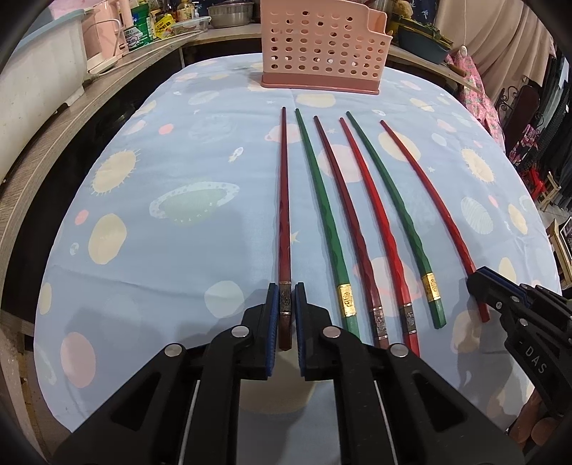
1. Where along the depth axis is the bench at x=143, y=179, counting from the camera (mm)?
About 173 mm
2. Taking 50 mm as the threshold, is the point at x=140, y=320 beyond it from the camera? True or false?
True
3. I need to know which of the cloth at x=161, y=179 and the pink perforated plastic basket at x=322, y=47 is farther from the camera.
The pink perforated plastic basket
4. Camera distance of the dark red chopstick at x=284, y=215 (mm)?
About 155 mm
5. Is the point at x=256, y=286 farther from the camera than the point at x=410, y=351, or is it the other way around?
The point at x=256, y=286
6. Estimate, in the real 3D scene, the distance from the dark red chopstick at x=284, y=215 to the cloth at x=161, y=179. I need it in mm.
About 119 mm
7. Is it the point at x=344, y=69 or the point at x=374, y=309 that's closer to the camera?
The point at x=374, y=309
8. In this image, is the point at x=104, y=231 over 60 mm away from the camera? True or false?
True
